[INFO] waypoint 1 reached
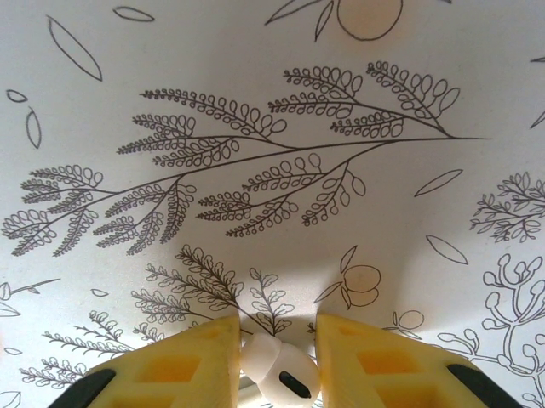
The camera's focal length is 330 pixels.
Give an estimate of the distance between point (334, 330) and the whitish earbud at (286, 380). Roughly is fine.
2 cm
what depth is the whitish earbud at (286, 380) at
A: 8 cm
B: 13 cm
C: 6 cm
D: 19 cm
A: 8 cm
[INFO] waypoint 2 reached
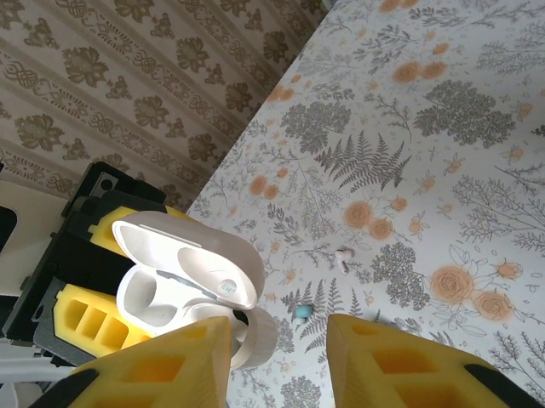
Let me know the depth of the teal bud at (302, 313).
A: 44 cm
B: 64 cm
A: 44 cm
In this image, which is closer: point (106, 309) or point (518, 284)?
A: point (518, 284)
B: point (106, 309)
B: point (106, 309)
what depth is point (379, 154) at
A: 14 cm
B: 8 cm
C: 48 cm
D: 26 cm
C: 48 cm
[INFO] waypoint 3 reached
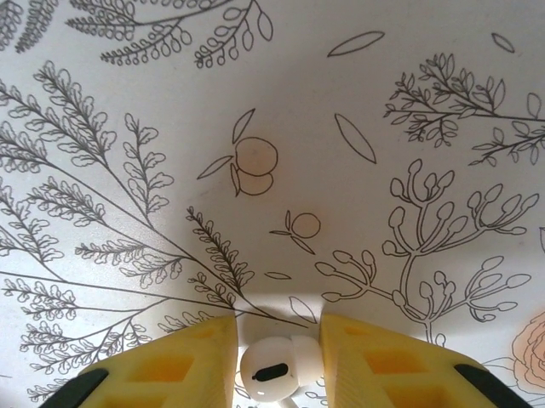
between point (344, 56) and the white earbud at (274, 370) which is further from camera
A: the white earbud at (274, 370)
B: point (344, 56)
A: the white earbud at (274, 370)
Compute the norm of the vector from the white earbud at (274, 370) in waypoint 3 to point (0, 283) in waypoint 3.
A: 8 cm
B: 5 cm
A: 8 cm
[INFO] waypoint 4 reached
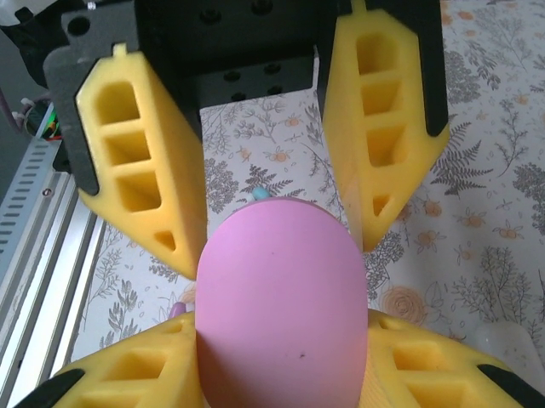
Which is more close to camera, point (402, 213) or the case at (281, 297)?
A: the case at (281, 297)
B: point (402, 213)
A: the case at (281, 297)
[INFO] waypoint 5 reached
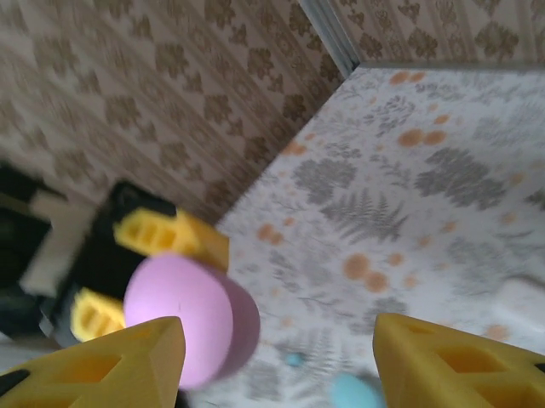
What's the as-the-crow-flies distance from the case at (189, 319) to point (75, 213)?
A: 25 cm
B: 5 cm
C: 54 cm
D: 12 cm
D: 12 cm
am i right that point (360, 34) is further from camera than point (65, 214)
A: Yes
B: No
A: Yes
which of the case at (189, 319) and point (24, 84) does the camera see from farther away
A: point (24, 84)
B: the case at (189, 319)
A: point (24, 84)
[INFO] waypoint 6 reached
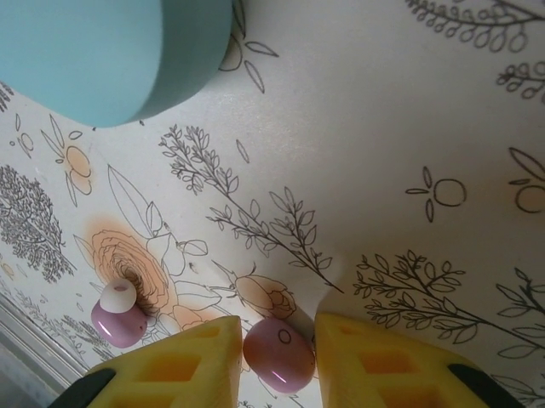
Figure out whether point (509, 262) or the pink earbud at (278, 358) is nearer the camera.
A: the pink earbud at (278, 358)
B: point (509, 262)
B: point (509, 262)
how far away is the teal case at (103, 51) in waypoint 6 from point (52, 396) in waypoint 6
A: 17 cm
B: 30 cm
B: 30 cm
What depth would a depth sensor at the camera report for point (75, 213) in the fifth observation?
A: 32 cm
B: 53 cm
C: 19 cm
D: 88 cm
C: 19 cm
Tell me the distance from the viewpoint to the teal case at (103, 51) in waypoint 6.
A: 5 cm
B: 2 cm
A: 5 cm
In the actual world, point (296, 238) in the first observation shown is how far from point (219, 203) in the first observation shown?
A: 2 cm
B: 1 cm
A: 2 cm
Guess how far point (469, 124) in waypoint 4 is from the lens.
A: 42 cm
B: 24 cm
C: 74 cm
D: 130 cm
A: 42 cm
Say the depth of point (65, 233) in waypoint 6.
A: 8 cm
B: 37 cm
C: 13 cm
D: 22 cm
C: 13 cm
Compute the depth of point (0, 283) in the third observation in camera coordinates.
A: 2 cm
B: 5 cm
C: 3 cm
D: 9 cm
D: 9 cm
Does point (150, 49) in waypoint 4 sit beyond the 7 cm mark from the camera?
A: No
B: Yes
B: Yes
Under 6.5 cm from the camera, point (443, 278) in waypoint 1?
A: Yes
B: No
B: No
